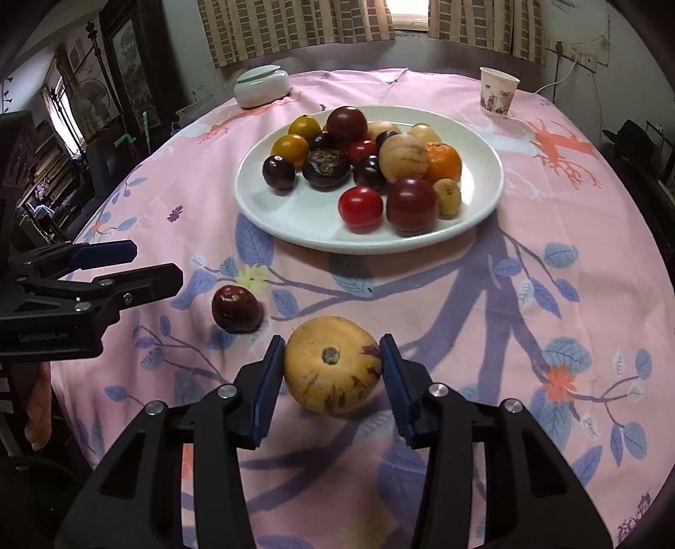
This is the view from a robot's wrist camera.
<question>Am I right that the surface at (178, 211) is closer to the camera than the surface at (202, 162), or not?</question>
<answer>yes</answer>
<question>i need the depth for the surface at (391, 77)</question>
<answer>Roughly 475 mm from the viewpoint.</answer>
<question>What is the depth value of the surface at (546, 226)?</question>
<answer>171 mm from the camera.</answer>
<question>How do the surface at (441, 329) and the surface at (377, 496) compare, which is closer to the camera?</question>
<answer>The surface at (377, 496) is in front.</answer>
<question>Tell me if the surface at (377, 364) is nearer to the camera than 50 mm.</question>
<answer>no</answer>
<question>In three-dimensional space, how far apart are the surface at (377, 496) and the surface at (178, 211)?</question>
<answer>About 336 mm.</answer>
